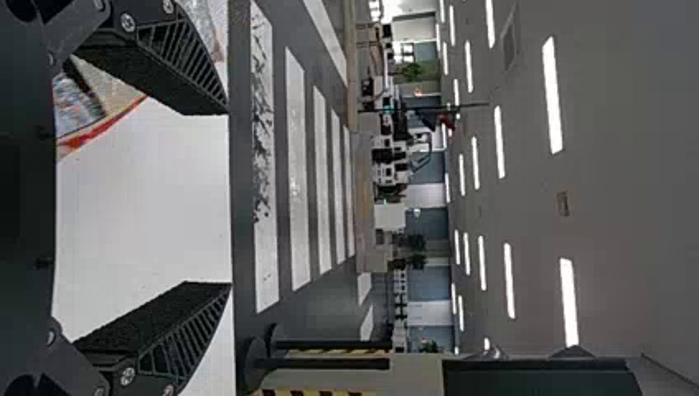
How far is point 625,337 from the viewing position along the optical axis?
2.784m

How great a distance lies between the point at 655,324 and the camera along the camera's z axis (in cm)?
244.3

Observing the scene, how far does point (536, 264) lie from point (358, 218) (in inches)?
126.49

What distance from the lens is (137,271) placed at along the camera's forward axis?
424 millimetres

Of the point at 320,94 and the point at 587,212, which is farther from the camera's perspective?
the point at 320,94

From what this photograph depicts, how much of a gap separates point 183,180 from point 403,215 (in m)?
8.644

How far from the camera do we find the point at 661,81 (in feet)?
7.491

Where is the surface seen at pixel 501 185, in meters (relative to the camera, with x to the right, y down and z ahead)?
(2.601, -0.192, 6.330)

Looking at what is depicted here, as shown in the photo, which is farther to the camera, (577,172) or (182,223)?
(577,172)

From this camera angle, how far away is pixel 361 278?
23.650ft

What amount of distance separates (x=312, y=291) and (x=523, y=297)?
3.462 m

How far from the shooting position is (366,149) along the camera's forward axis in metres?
8.205

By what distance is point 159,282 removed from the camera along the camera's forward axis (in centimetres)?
46.1

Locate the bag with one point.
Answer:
[94,103]

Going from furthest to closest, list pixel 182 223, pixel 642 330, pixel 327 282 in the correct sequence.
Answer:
pixel 327 282 → pixel 642 330 → pixel 182 223

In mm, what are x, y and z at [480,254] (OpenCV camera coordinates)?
(2962, 1382, 8445)

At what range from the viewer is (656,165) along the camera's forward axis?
2352 mm

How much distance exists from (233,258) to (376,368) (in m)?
1.081
